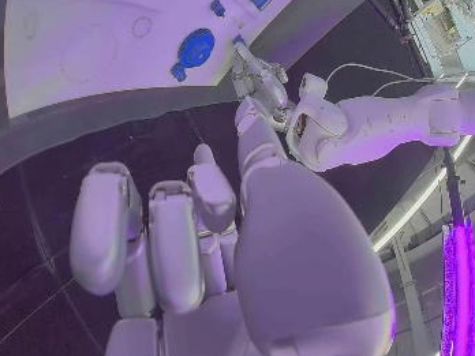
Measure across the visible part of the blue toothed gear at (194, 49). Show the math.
Actual size: about 5.9 cm
Edges: (181, 63), (212, 32)
Size in pixels = sqrt((212 - 181)^2 + (63 - 32)^2) = 44 px
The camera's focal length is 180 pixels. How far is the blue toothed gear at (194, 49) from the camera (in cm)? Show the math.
Distance = focal length * actual size / size in pixels = 180 * 5.9 / 44 = 24.1 cm
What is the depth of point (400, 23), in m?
0.510
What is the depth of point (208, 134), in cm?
101.8
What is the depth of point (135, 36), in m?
0.157
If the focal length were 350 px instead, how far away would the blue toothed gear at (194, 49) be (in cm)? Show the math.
Distance = focal length * actual size / size in pixels = 350 * 5.9 / 44 = 46.9 cm
